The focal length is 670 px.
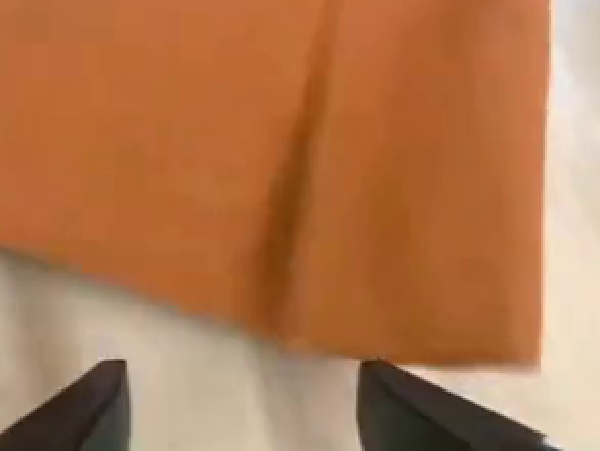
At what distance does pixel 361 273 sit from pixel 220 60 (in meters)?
0.056

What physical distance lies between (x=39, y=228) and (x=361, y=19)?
9.0 cm

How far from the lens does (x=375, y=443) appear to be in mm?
101

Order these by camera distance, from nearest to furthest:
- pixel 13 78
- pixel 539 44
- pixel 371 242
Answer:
pixel 13 78 → pixel 371 242 → pixel 539 44

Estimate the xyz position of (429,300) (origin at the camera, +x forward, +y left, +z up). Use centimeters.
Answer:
(15.6, -2.8, -1.7)

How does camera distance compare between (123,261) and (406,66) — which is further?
(406,66)

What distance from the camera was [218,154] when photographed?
5.60 inches

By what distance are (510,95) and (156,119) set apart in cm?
9.1

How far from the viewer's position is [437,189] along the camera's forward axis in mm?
162

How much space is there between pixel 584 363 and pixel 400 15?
10.3 centimetres

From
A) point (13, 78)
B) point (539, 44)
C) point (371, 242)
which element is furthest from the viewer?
point (539, 44)

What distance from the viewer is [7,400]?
115 mm

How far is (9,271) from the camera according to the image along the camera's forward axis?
0.118 metres

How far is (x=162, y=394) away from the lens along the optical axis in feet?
0.427

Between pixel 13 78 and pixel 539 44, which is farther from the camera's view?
pixel 539 44

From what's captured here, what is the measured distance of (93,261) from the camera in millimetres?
127

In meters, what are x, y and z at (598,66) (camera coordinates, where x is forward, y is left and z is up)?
(0.206, -0.082, 0.044)

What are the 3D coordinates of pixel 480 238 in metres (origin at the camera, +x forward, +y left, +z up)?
(0.165, -0.041, -0.004)

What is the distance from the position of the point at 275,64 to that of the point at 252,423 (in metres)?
0.079

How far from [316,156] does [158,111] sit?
0.037m

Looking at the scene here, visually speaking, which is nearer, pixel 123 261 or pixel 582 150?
pixel 123 261

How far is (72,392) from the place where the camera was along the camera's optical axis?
0.086m

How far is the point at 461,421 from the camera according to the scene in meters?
0.084
